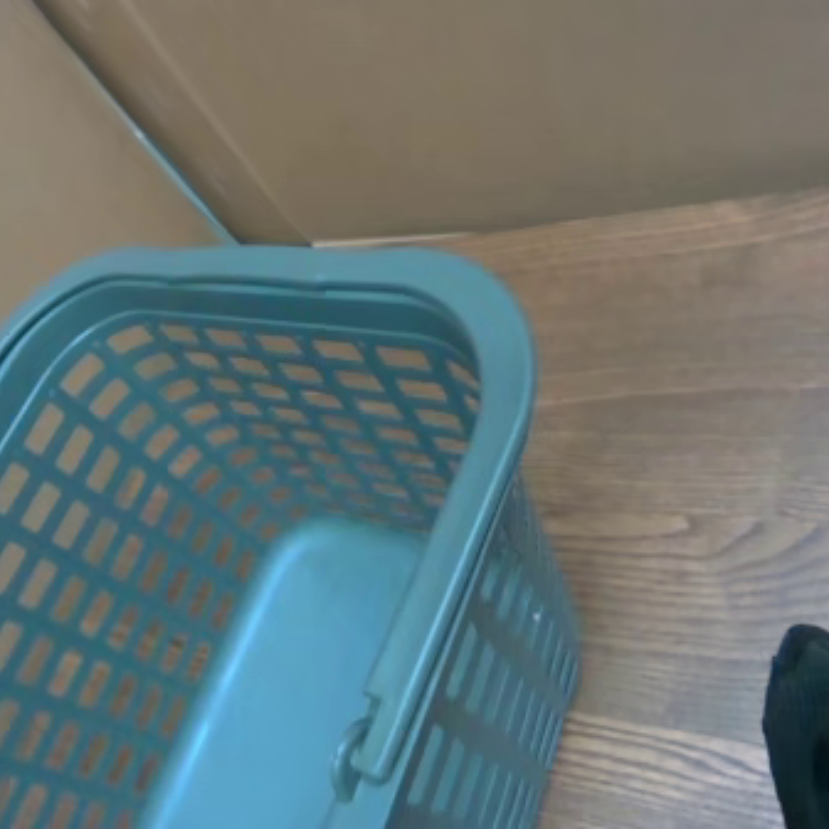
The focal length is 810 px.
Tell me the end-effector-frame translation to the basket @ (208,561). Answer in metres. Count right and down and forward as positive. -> [-0.078, 0.263, 0.352]
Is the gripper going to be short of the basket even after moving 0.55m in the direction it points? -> Nope
